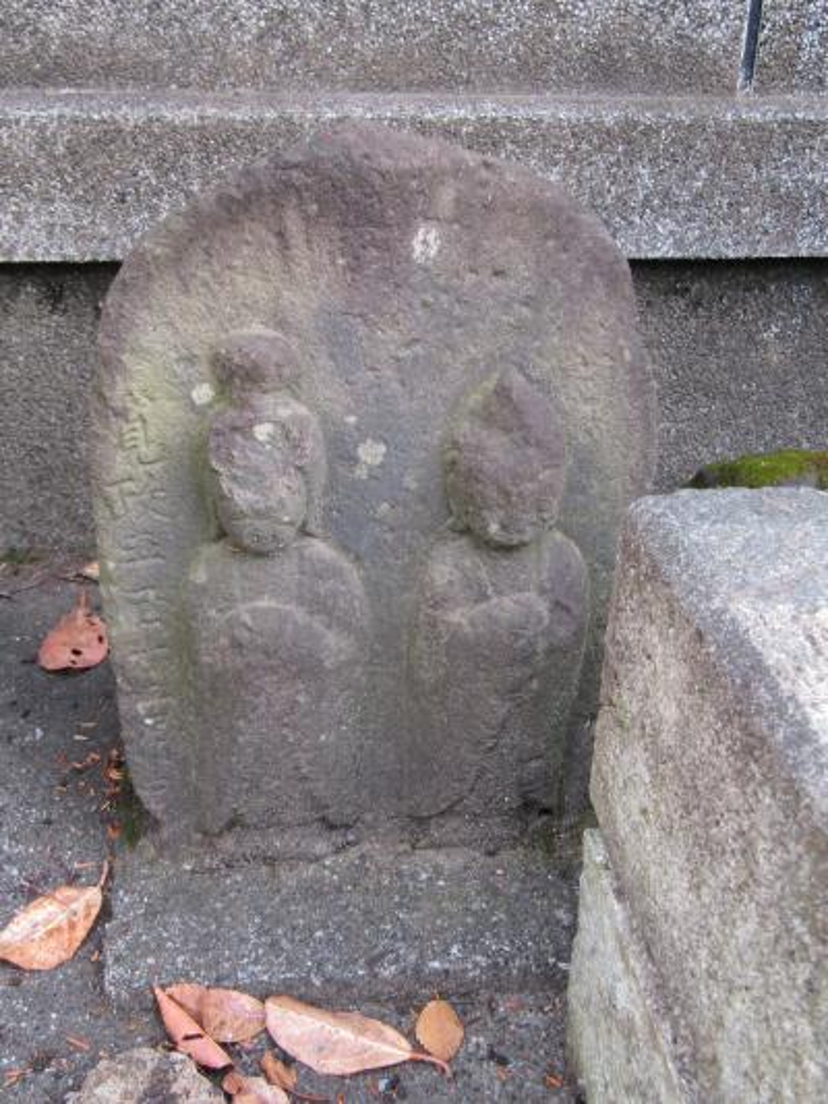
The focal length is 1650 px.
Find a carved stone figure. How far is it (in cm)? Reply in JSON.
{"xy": [357, 481], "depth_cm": 106.1}
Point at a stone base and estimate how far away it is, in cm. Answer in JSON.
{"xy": [342, 926], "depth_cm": 109.0}
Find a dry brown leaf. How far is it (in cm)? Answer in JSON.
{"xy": [338, 1038], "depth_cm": 103.6}
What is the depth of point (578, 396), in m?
1.064
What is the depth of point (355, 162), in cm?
98.1
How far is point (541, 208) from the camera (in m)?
1.016
